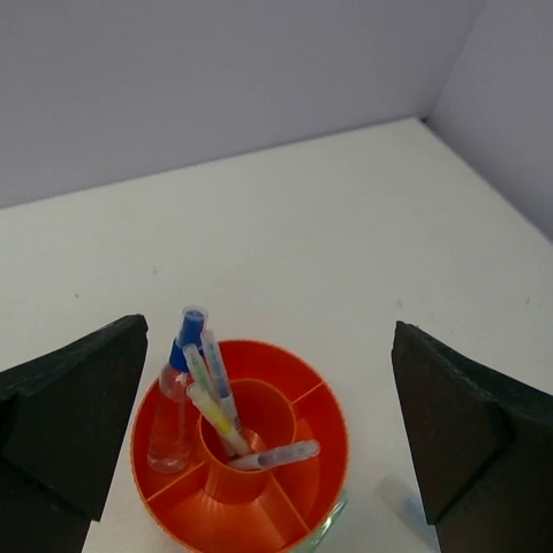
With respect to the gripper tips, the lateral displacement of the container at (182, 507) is sixty-eight millimetres left.
